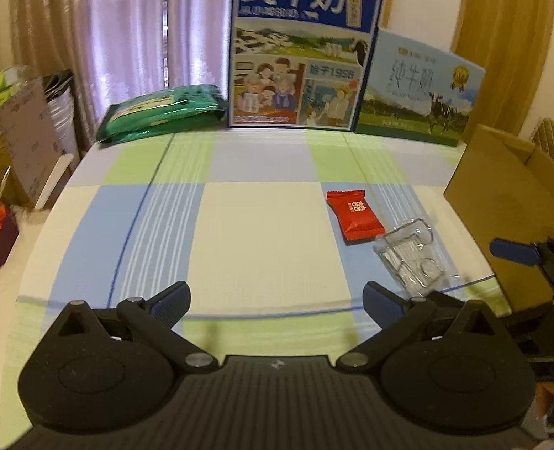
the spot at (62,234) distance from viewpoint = 23.3 cm.
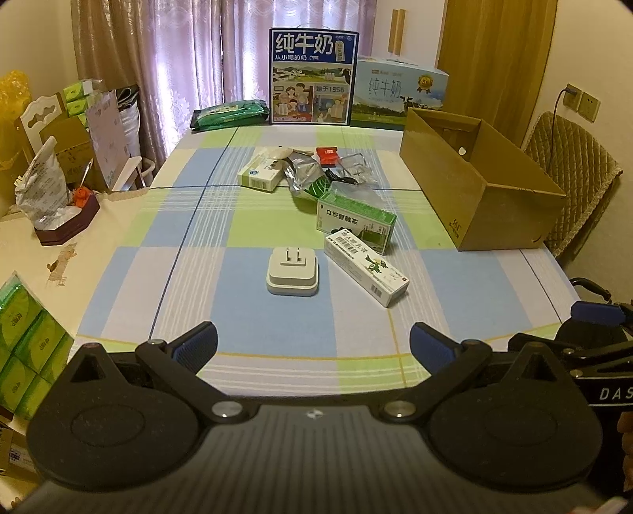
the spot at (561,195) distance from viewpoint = 36.9 cm.
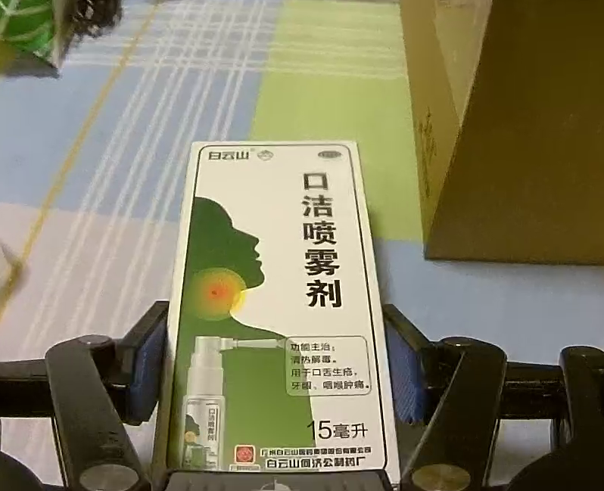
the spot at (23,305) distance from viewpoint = 18.7 cm.
